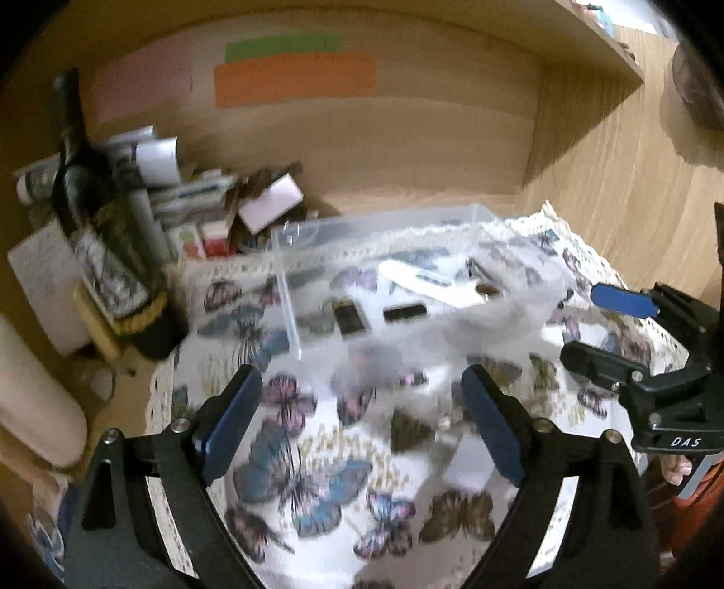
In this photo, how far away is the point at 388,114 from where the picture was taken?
0.326 metres

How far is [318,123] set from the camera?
310mm

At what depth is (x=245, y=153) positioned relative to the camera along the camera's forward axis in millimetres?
306

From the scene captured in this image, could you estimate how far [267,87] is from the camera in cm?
25.8

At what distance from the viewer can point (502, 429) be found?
7.1cm

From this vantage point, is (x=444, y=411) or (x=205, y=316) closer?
(x=444, y=411)

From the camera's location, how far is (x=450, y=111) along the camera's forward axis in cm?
34.0

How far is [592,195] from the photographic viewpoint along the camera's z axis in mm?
310

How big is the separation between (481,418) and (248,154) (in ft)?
1.206

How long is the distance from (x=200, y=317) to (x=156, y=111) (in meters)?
0.270

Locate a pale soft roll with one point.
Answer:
(32, 399)

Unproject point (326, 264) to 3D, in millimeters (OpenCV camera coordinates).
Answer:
(-43, -34, 337)

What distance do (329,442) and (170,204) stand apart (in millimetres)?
251

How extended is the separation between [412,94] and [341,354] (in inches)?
14.00

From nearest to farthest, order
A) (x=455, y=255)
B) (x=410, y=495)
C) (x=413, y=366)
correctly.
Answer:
(x=410, y=495), (x=413, y=366), (x=455, y=255)

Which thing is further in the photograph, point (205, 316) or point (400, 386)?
point (205, 316)

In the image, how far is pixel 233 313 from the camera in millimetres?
261

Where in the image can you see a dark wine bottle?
(99,226)

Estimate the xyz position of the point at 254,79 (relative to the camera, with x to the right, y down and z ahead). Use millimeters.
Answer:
(-129, -258, 244)

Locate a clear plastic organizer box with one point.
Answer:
(316, 229)

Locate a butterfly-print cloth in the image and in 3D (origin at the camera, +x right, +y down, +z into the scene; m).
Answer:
(316,471), at (-0.031, 0.124, 0.162)
